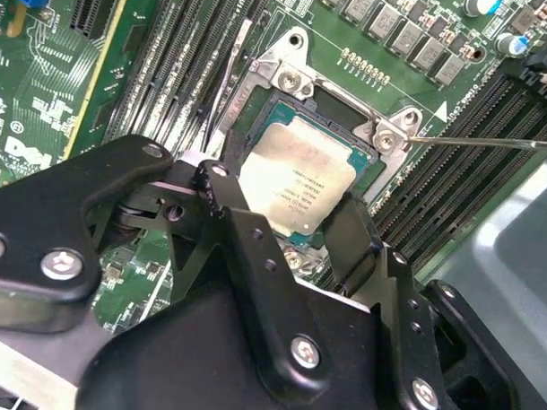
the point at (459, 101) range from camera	14.5 centimetres
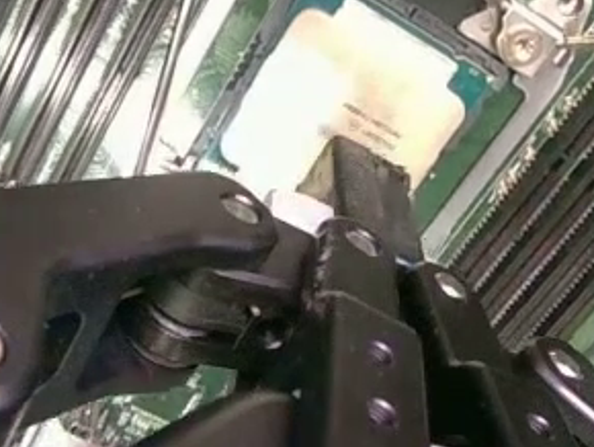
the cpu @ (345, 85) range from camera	17.6 centimetres
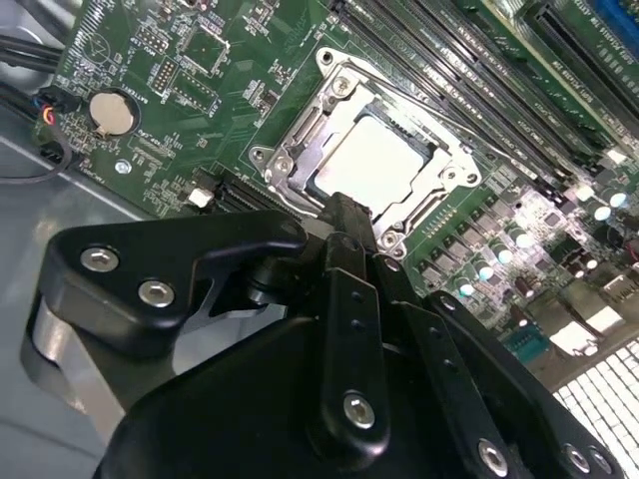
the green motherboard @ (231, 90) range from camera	18.7 centimetres
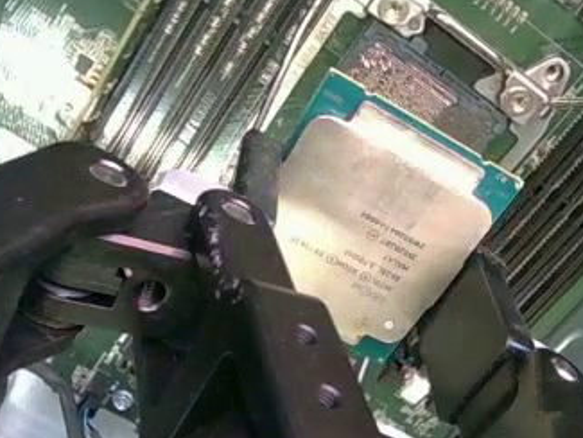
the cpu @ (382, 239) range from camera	14.4 centimetres
